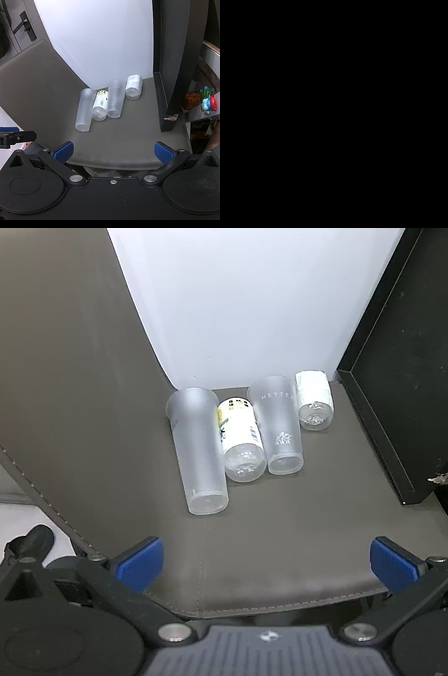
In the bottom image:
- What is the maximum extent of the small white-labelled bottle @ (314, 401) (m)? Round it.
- 0.10 m
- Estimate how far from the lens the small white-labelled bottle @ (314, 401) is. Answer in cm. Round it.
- 48 cm
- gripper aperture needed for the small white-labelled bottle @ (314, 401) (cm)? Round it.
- 6 cm
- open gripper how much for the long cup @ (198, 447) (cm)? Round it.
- 6 cm
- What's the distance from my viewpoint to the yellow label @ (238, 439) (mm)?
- 425 mm
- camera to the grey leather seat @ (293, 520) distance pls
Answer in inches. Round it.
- 16 in
